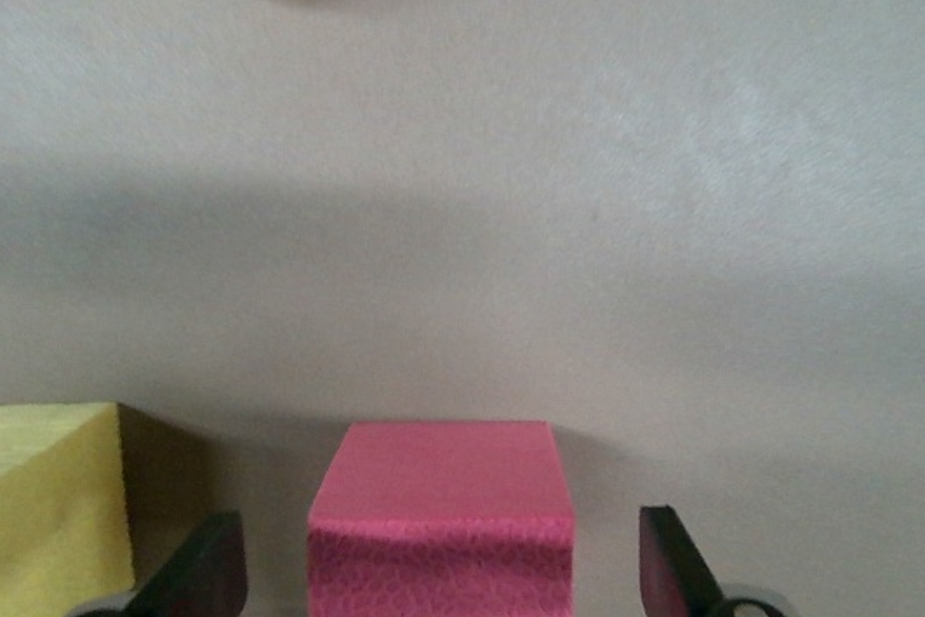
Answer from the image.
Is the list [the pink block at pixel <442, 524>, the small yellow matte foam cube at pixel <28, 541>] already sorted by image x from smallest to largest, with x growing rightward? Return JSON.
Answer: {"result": "no"}
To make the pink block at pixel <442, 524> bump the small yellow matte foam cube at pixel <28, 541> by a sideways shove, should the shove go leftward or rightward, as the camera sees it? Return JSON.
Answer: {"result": "leftward"}
